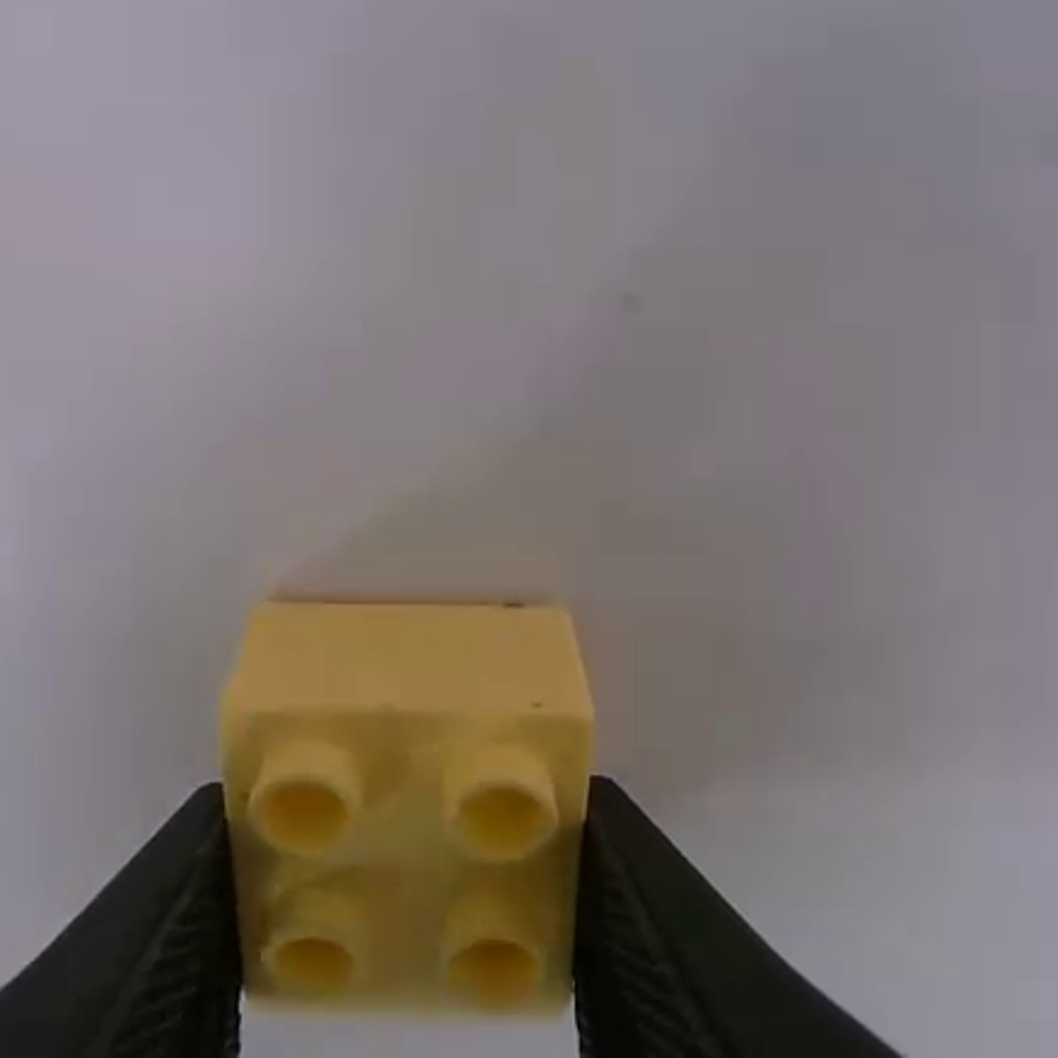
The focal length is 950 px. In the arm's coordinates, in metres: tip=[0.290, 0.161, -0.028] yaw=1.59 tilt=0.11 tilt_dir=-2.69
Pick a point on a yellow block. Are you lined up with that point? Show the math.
Yellow block: at (407, 827)
Going straight down, the gripper lands at: (410, 836)
Offset right in the picture ~ 0.000 m
Offset up in the picture ~ 0.011 m
Picture right, in the arm's axes = (cos(yaw), sin(yaw)) = (cos(1.59), sin(1.59)) = (-0.019, 1.000)
Picture up, in the arm's axes = (-sin(yaw), cos(yaw)) = (-1.000, -0.019)
Move = offset right * picture right + offset up * picture up = 0.000 * (-0.019, 1.000) + 0.011 * (-1.000, -0.019) = (-0.011, 0.000) m
Target = tip + move = (0.290, 0.161) + (-0.011, 0.000) = (0.279, 0.161) m
Length of the move = sqrt((-0.011)**2 + 0.000**2) = 0.011 m
Lined up (within 0.02 m)? 0.011 < 0.02, so yes
